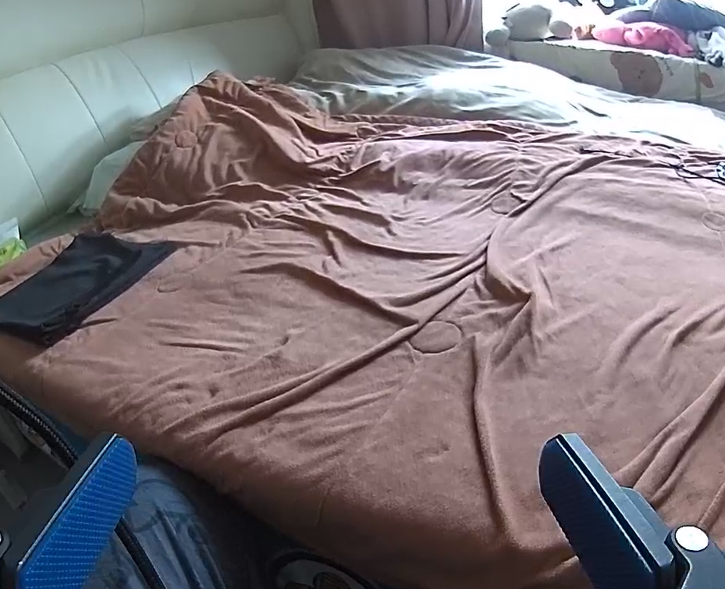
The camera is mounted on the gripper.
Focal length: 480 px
the point at (389, 70) depth value: 143.9 centimetres
sensor-to-point at (102, 226) distance: 87.5 centimetres
the point at (375, 470) depth: 36.8 centimetres
the point at (631, 176) range from camera: 83.1 centimetres
range to the point at (359, 416): 42.0 centimetres
the point at (415, 558) depth estimate: 32.2 centimetres
the point at (584, 143) observed depth: 99.0 centimetres
line length the point at (359, 416) to the point at (415, 558): 13.5 centimetres
